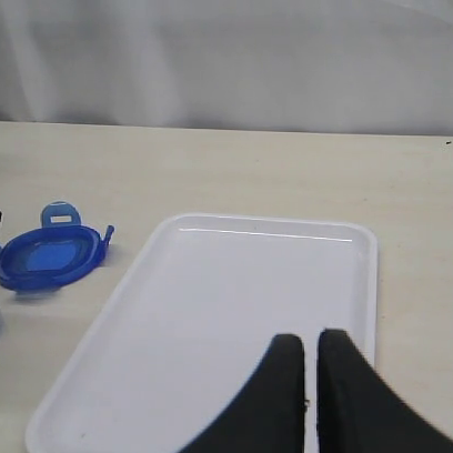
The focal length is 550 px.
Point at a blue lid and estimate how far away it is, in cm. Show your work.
Position in the image: (57, 254)
Opposite edges: (1, 282), (86, 227)
Apparent span = √((86 - 1)² + (282 - 227)²) = 101 px
Physical span ≈ 8.7 cm
Distance from the camera = focal length × physical span / apparent span = 550 × 8.7 / 101 = 47.4 cm
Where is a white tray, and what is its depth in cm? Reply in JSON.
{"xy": [184, 328], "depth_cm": 41.3}
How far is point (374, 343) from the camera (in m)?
0.390
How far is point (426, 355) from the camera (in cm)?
38.6
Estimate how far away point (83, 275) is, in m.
0.470
